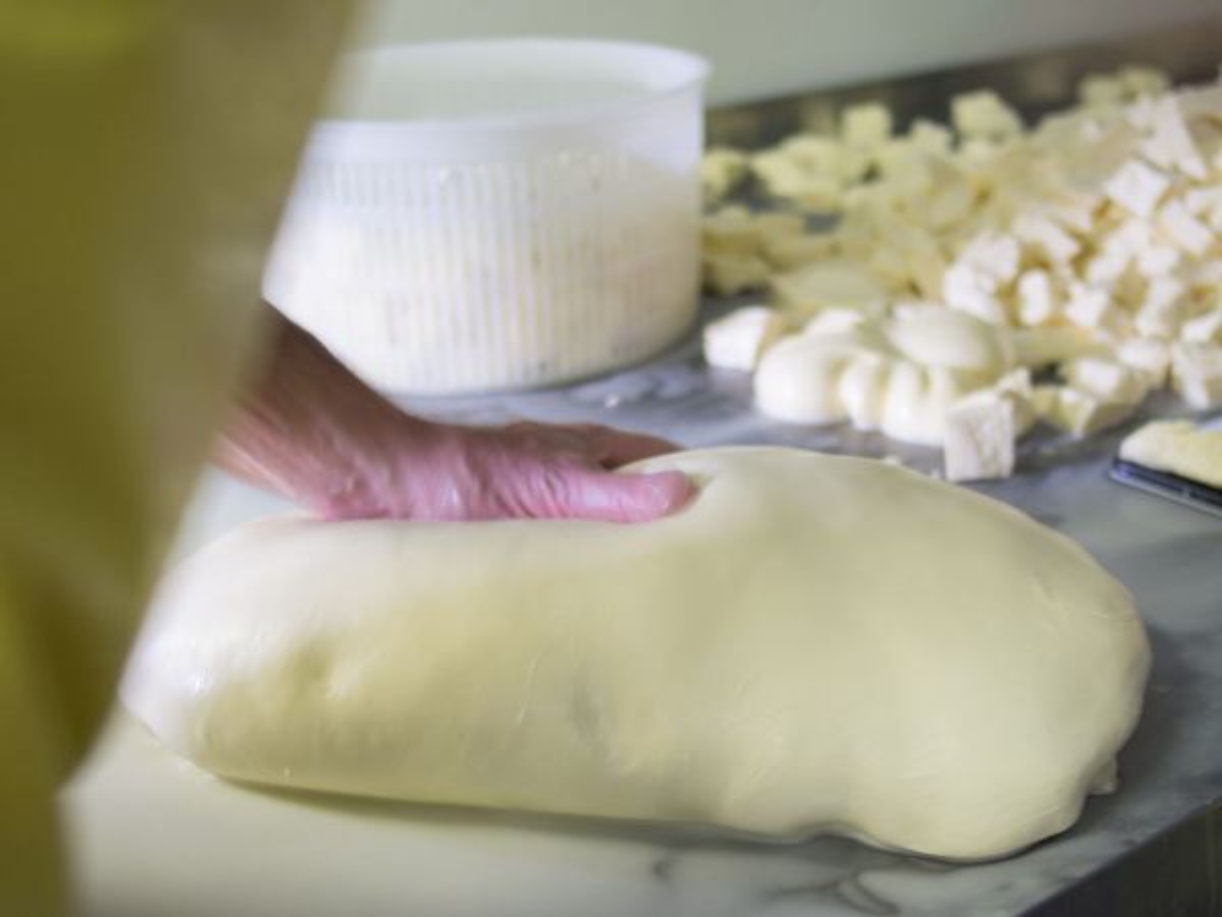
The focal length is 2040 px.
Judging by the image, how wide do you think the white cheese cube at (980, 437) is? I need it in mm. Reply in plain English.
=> Maybe 40 mm.
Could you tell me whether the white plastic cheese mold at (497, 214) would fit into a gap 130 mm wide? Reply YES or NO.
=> NO.
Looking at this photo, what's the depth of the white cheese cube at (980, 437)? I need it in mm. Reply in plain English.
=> Approximately 1099 mm.
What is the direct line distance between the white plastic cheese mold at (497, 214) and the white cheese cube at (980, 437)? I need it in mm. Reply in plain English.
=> Approximately 316 mm.
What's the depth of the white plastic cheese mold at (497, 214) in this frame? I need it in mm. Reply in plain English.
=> It's 1206 mm away.
